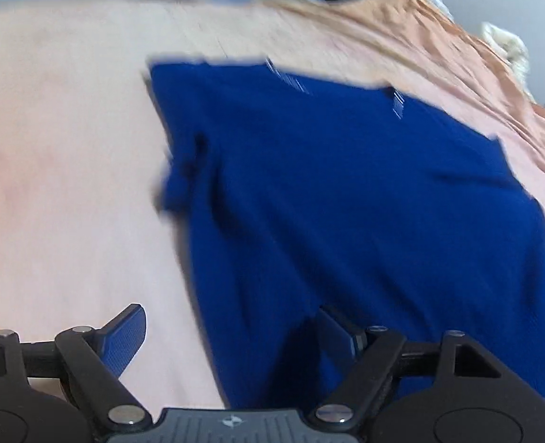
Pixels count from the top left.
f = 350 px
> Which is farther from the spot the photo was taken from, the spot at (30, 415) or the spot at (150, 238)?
the spot at (150, 238)
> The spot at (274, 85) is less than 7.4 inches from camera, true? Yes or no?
no
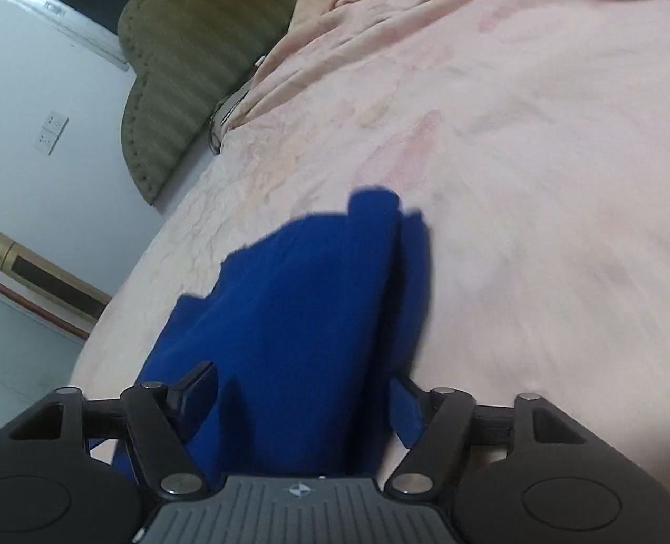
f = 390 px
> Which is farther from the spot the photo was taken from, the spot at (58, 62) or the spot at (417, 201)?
the spot at (58, 62)
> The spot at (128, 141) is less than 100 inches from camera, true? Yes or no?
yes
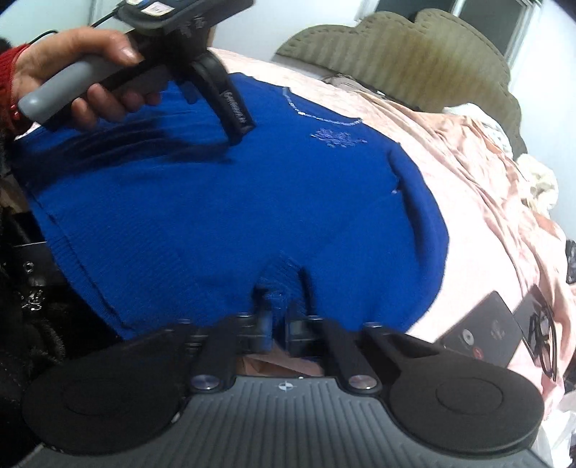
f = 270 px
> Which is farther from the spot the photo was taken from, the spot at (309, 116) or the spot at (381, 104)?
the spot at (381, 104)
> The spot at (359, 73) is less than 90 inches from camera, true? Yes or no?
yes
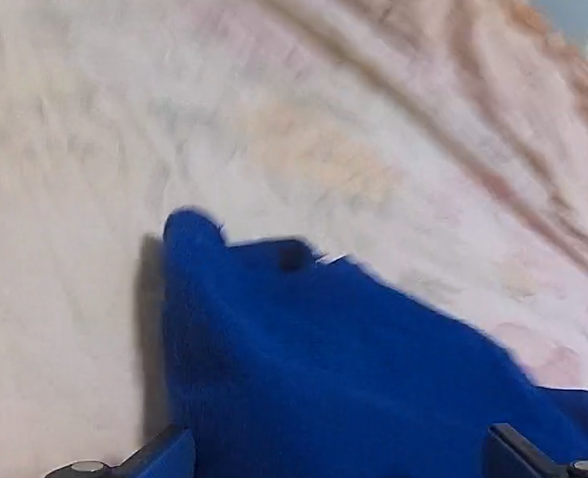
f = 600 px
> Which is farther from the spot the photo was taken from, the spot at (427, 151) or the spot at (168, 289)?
the spot at (427, 151)
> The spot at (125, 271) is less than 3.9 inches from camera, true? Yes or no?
no
